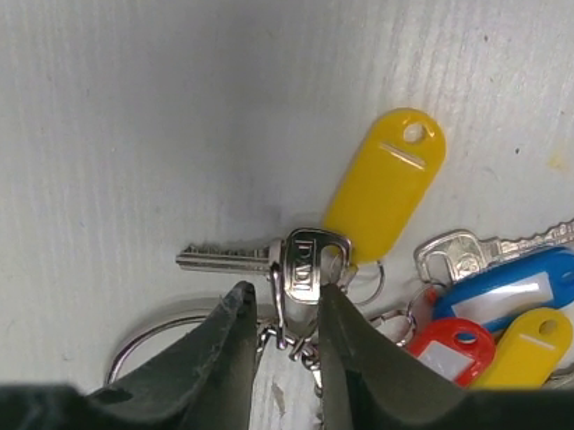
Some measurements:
**Reading the photo as a north-up map, which of the long yellow tag located at (400, 157) or the silver key located at (468, 256) would you reach first when walking in from its southern edge?**
The silver key

**Which way, left or right, would I slide the gripper in a photo edit to move it toward the red-tagged key located at (455, 346)?**
Right

**If this photo were rotated 180 degrees, which side would the long yellow tag located at (400, 157) be on, right or left?**
Left

